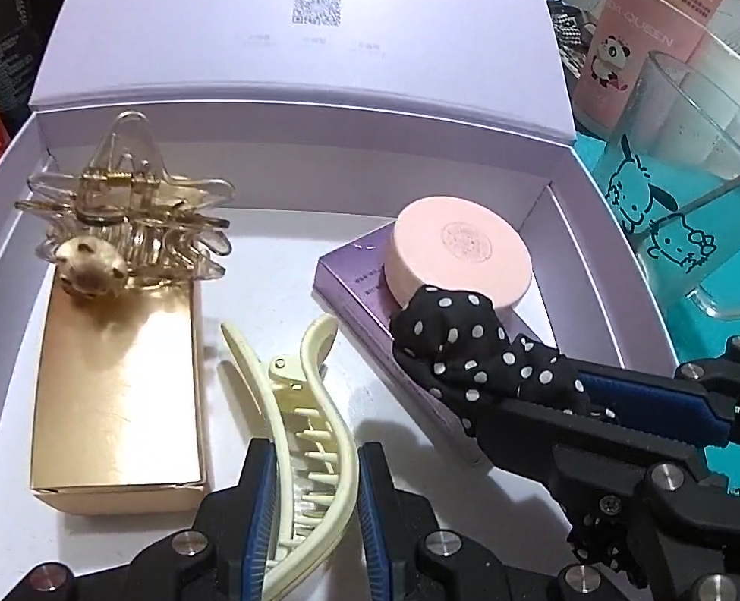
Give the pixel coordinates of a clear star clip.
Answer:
(131, 223)

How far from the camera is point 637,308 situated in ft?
0.465

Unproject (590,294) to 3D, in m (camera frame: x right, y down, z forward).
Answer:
(0.085, -0.004, 0.165)

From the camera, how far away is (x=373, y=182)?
0.188 meters

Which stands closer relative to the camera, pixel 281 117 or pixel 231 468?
pixel 231 468

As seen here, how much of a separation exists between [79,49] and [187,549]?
18.1cm

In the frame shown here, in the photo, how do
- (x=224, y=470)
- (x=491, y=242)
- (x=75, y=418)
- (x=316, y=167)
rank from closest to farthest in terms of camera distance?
(x=75, y=418)
(x=224, y=470)
(x=491, y=242)
(x=316, y=167)

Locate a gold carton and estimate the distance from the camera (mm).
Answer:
[120, 398], 100 mm

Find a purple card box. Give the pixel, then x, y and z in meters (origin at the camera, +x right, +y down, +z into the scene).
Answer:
(359, 284), at (-0.004, -0.006, 0.162)

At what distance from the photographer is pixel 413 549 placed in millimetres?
77

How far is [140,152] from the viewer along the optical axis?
0.334ft

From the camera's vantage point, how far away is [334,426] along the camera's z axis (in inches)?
4.64

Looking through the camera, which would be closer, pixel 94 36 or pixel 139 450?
pixel 139 450

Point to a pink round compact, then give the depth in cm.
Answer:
(458, 261), 14.7 cm

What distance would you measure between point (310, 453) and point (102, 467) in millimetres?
53

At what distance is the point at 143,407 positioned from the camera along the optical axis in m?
0.100

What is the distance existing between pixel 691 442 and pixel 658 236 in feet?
0.324

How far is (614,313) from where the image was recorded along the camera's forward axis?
0.502 ft

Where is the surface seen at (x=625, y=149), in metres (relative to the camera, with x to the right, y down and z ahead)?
(0.107, -0.063, 0.165)

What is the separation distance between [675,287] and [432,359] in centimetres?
14.3

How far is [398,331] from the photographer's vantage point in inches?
4.62
